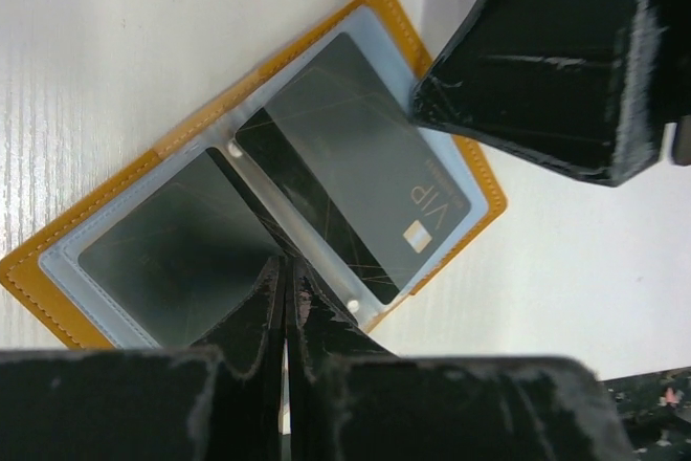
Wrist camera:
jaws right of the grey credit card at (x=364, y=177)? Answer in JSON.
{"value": false}
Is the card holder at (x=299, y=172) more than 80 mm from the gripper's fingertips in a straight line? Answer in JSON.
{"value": false}
